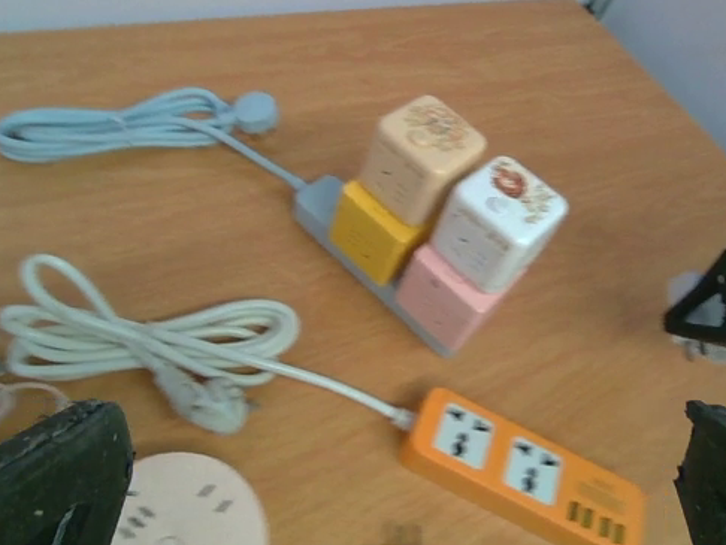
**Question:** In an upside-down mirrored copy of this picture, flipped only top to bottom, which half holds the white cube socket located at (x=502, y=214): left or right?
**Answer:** right

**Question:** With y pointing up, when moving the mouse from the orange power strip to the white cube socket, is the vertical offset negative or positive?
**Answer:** positive

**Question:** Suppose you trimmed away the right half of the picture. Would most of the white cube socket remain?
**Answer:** no

